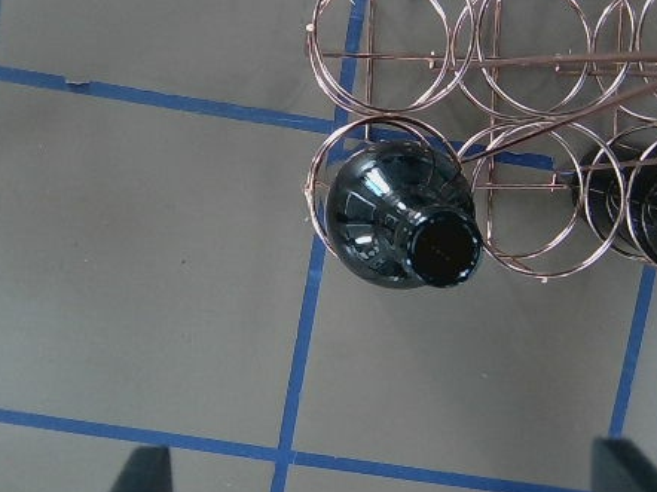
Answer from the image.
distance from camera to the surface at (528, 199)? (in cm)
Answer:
48.0 centimetres
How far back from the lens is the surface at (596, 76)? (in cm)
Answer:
46.2 centimetres
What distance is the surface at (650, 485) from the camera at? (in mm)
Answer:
125 millimetres
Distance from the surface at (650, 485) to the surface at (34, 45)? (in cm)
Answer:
45.3 centimetres
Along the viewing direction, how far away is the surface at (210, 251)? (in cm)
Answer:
48.0 centimetres
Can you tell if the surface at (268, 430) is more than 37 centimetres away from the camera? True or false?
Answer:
True
